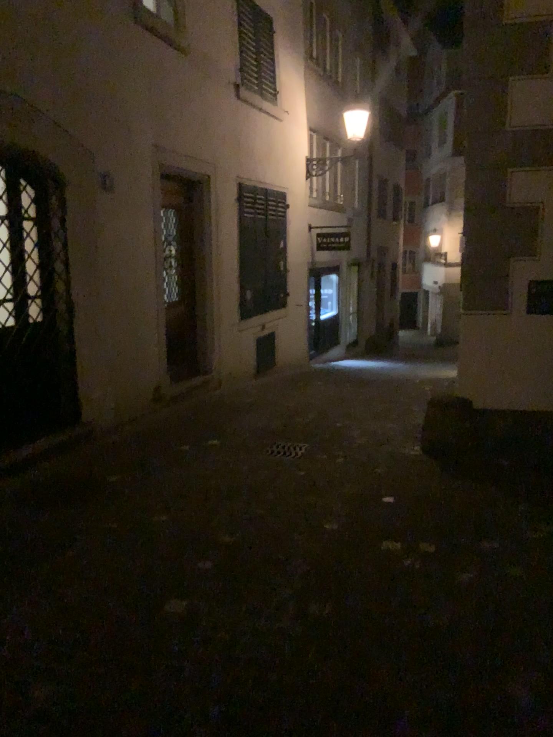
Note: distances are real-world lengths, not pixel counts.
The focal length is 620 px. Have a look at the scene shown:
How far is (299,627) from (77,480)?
2474 millimetres

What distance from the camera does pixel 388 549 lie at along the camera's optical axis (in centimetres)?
341

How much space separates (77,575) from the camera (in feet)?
10.4

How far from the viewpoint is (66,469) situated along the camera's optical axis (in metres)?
4.82

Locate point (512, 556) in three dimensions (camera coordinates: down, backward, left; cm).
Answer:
(104, -328, -126)

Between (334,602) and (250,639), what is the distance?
47cm

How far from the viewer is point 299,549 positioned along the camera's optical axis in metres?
3.45

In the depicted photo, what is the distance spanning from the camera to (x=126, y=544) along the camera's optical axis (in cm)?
354

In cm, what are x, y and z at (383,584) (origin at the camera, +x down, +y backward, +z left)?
(110, -303, -53)

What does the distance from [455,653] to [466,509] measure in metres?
1.58

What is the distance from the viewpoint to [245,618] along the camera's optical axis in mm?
2775

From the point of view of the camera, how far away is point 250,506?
13.5 feet

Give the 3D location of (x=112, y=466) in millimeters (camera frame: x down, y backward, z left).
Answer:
(844, -4922, 1298)

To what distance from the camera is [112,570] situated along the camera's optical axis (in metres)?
3.24

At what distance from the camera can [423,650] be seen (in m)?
2.49
